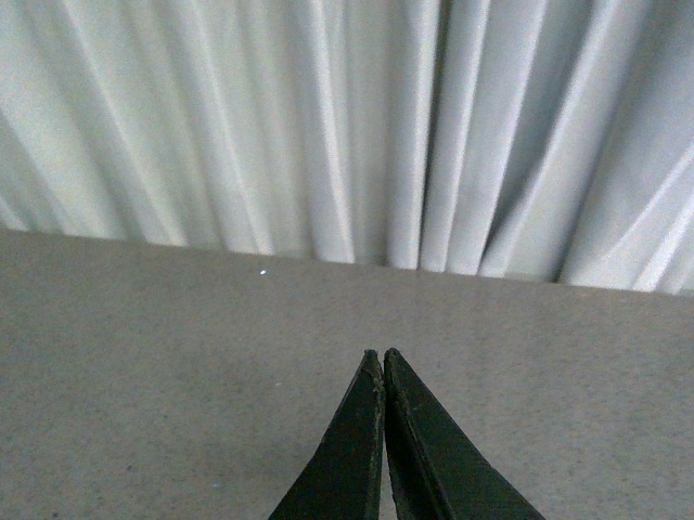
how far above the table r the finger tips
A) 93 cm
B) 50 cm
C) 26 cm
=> C)
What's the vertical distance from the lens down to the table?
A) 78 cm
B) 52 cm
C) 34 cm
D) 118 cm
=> C)
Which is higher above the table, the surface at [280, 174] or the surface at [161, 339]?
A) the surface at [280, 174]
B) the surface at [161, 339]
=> A)
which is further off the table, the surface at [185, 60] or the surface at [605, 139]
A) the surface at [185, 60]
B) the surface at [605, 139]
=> A)
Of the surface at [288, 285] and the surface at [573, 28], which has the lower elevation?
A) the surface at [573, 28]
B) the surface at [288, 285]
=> B)
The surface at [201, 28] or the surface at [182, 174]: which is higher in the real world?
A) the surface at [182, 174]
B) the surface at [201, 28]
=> B)
